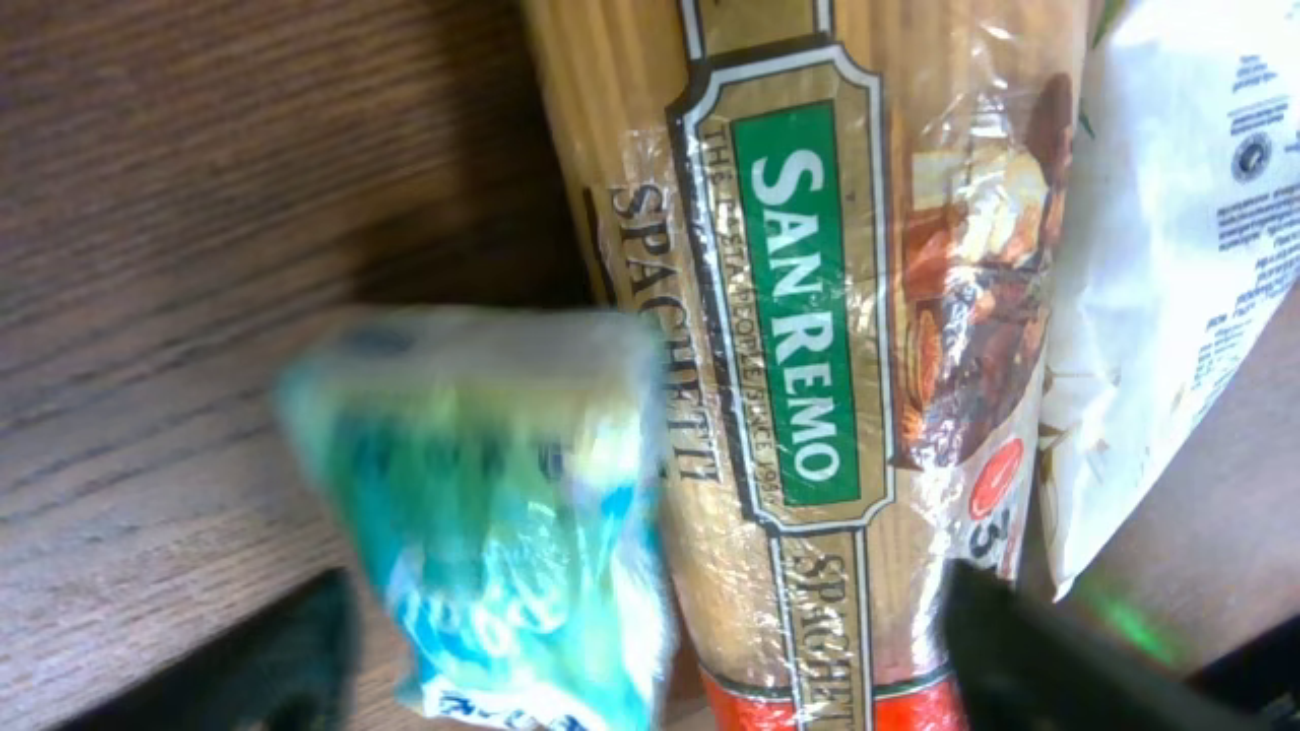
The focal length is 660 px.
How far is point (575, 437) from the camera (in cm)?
9.0
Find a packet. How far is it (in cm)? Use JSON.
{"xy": [815, 145], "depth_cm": 8.3}
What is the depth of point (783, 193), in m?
0.086
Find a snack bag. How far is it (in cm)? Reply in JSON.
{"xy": [476, 417], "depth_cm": 9.0}
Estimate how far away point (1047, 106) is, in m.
0.089
